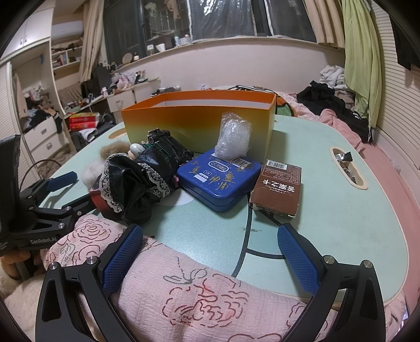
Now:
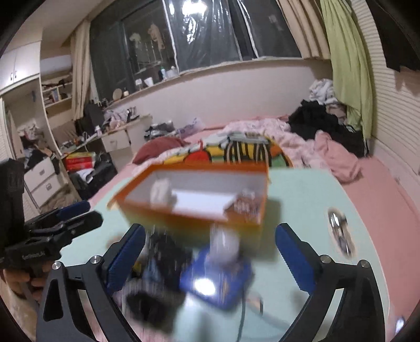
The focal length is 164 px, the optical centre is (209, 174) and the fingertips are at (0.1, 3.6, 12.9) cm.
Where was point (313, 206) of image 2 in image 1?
[318, 144]
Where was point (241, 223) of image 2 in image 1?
[251, 116]
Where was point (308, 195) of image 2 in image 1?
[313, 134]
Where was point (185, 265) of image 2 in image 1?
[186, 160]
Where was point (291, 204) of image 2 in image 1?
[296, 138]
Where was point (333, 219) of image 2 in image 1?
[338, 155]
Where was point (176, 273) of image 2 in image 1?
[174, 162]
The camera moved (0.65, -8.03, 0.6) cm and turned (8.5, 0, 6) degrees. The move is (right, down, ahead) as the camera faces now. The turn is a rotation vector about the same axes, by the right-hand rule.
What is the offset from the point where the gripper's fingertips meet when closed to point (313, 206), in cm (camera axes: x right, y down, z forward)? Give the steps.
Match in image 1: (318, 144)
Lens distortion: too large to triangulate
Depth: about 20.2 cm
Right of the camera: about 15.3 cm
Down from the camera: about 4.7 cm
Offset = (right, down, depth) - fingertips = (15.3, 4.7, 20.2) - (0.1, 3.6, 12.9) = (15.2, 1.1, 7.3) cm
Between the fingers? no
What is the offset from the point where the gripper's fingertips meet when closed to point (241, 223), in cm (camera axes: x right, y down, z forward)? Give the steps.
Match in image 1: (251, 116)
Lens distortion: small
Without the rotation = (251, 116) rotated by (-8.5, 0, -6) degrees = (244, 138)
Disparity in y = 138 - 223 = -85 px
Pixels from centre = 138 - 174 = -36 px
Depth = (focal length * move down - pixels from centre * move ahead) / disparity = (164 * (-8.03) - (-36) * 0.6) / (-85) = (-1316.92 - (-21.6)) / (-85) = -1295.32 / (-85) = 15.2 cm
Right of the camera: about 3.1 cm
Down from the camera: about 4.8 cm
Offset = (right, down, depth) - fingertips = (3.1, 4.8, 15.2) - (0.1, 3.6, 12.9) = (3.0, 1.2, 2.3) cm
Between the fingers? no
